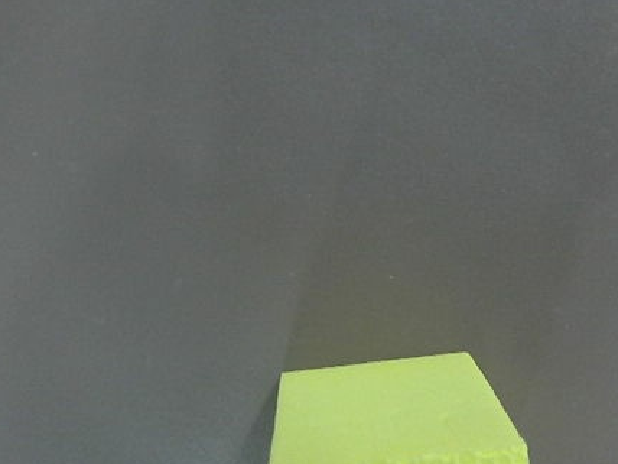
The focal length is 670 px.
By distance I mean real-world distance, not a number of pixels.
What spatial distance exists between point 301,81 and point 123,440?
0.417ft

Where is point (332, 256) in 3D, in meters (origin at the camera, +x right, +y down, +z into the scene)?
(0.007, 0.008, 0.208)

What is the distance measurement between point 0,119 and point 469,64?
0.142 m

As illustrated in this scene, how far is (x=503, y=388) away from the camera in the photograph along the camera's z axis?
0.704 ft

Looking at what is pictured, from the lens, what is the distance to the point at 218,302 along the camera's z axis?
21.1 centimetres

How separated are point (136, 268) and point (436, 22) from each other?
11.8cm

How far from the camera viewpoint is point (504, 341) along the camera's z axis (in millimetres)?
212

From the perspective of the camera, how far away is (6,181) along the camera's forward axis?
0.205 metres

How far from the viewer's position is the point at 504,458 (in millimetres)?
149

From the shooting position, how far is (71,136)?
0.665ft

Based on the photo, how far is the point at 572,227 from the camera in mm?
207

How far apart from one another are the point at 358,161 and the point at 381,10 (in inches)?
1.78

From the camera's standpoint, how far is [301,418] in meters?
0.176

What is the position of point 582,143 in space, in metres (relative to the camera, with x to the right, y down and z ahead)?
(0.085, -0.027, 0.203)

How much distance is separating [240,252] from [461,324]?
2.90 inches

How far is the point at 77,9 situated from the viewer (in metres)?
0.197

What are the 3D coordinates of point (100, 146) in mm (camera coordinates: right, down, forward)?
(-63, -26, 203)

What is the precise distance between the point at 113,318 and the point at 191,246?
3.4cm
